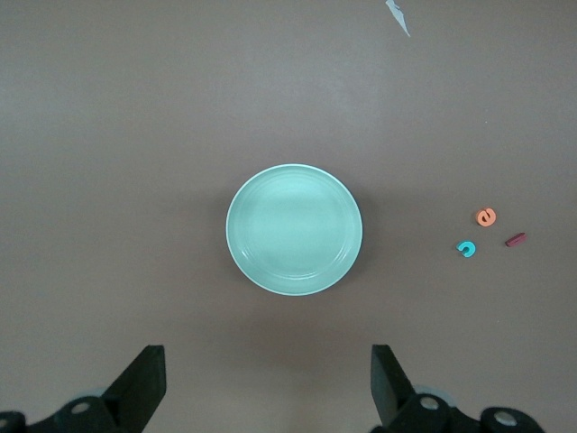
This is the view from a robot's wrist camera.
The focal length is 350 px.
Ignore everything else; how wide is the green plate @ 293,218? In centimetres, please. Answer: 20 centimetres
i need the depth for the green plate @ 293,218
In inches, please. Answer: 21 inches
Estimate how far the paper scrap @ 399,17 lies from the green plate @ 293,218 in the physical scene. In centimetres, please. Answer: 31 centimetres
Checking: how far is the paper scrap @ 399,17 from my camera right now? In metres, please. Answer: 0.45 metres
